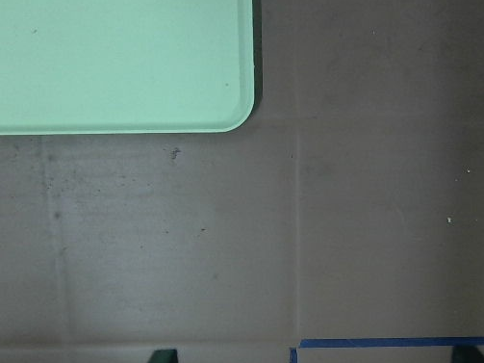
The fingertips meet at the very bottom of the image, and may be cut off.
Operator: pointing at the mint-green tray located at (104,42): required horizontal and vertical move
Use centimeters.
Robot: Approximately 17.9 cm left and 17.9 cm up.
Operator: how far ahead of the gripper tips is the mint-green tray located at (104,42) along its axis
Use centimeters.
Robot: Around 27.9 cm to go.
